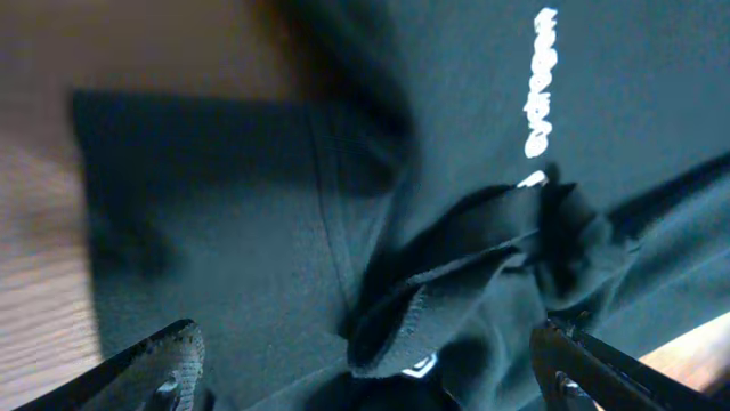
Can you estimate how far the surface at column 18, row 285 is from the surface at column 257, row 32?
10.1 cm.
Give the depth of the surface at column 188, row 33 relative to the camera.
10.7 cm.
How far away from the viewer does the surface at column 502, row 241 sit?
15.4 cm.
